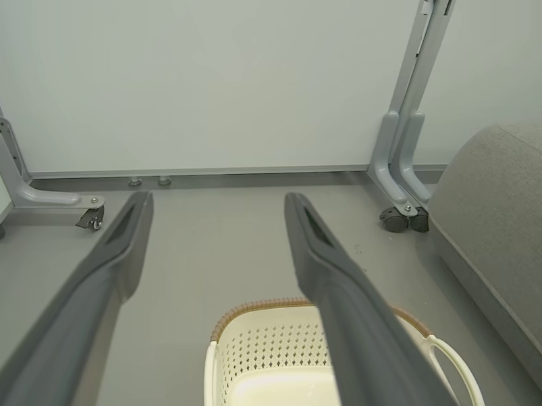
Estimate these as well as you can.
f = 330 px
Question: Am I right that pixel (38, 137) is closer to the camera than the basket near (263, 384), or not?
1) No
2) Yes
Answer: 1)

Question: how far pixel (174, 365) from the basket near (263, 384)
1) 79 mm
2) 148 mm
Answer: 2)

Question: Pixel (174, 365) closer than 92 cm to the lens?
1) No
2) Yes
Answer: 2)

